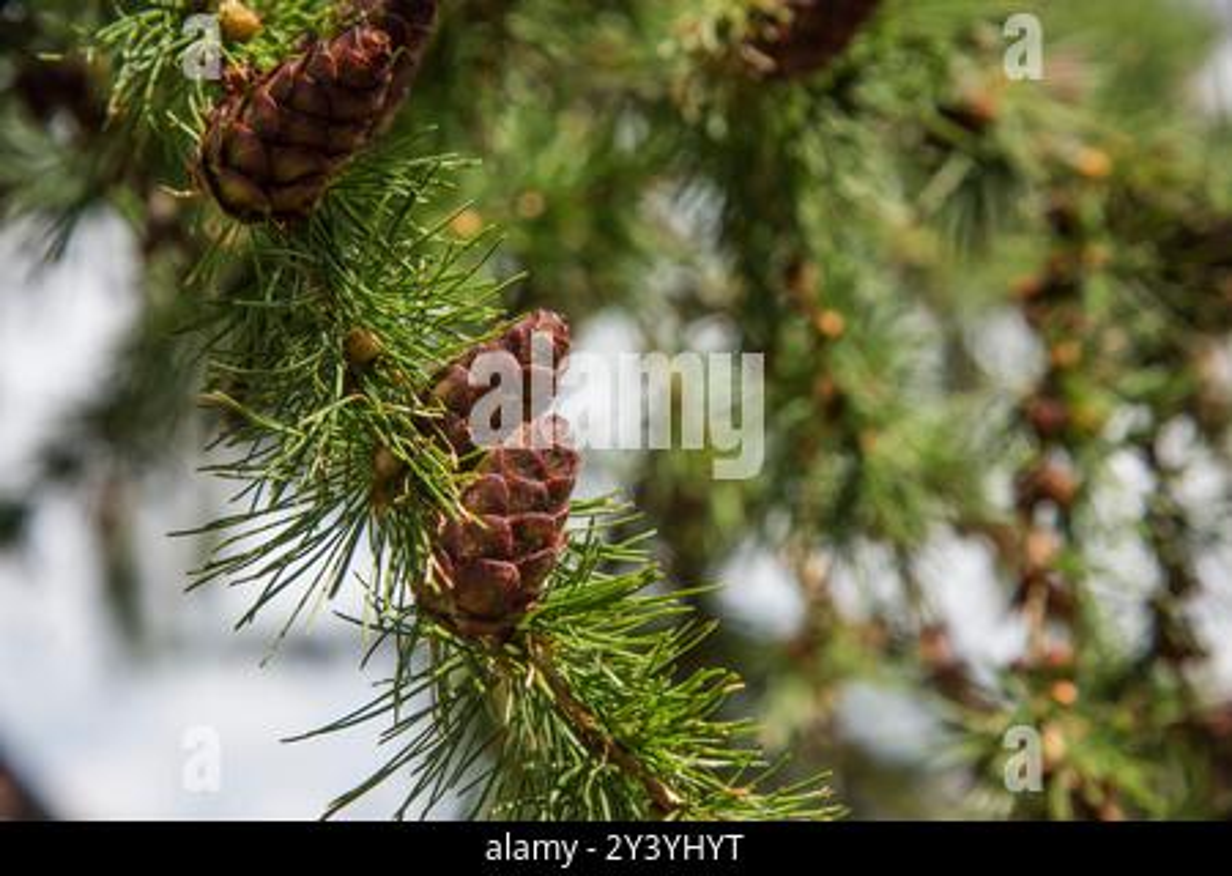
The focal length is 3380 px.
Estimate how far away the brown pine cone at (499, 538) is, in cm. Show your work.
Opposite edges: (561, 438), (458, 633)
True size ≈ 2.7 cm
Apparent size = √((561 - 458)² + (633 - 438)²) = 221 px
Distance from the camera = focal length · true size / apparent size = 3380 · 2.7 / 221 = 41.3 cm
